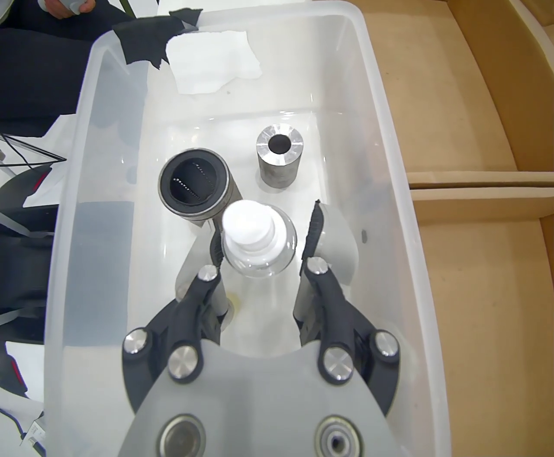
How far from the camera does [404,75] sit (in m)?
0.228

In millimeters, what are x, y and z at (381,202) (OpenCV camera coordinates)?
(65, -10, 118)

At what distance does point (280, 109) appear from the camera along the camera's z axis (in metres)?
0.223

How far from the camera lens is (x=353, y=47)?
0.443 feet

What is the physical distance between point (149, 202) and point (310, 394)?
0.221 meters

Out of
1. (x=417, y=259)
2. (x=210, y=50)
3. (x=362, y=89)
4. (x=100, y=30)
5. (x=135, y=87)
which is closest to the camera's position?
(x=417, y=259)

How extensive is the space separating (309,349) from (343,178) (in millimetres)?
149

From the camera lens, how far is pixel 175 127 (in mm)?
232

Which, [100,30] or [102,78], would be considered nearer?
[102,78]

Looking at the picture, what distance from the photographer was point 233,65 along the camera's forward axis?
17.2cm

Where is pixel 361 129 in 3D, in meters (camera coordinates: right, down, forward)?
(0.062, -0.061, 0.137)

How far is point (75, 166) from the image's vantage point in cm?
12.0

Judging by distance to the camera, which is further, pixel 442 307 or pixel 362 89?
pixel 442 307

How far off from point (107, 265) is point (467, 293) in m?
0.303

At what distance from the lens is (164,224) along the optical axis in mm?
209

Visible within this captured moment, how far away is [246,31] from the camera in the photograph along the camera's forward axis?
14.7 centimetres

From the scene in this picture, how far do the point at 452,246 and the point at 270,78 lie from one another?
23.3cm

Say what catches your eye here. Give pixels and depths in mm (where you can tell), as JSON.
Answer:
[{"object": "white paper scrap", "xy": [212, 61], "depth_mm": 167}, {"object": "black-ringed bearing cylinder", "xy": [194, 184], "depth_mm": 168}, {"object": "grey metal bushing", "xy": [279, 153], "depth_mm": 169}, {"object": "bin", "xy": [389, 143], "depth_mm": 110}, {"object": "white cap", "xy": [259, 242]}]
